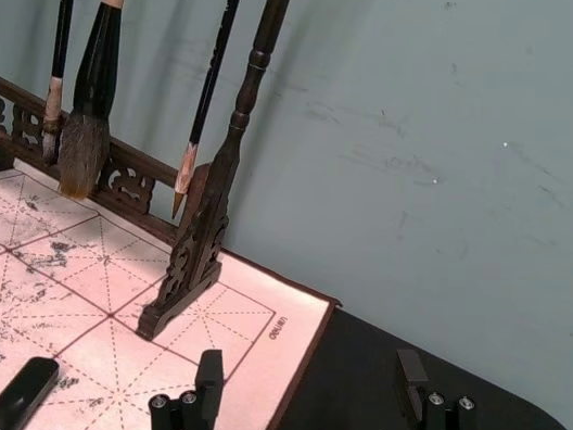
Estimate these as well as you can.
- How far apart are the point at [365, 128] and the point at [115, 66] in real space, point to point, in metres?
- 0.203 metres
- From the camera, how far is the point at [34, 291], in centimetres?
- 30.3 centimetres
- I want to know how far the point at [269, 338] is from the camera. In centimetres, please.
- 34.5 centimetres
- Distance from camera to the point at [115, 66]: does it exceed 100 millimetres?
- Yes
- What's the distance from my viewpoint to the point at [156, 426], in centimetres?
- 12.5 centimetres
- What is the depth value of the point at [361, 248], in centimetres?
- 40.3 centimetres
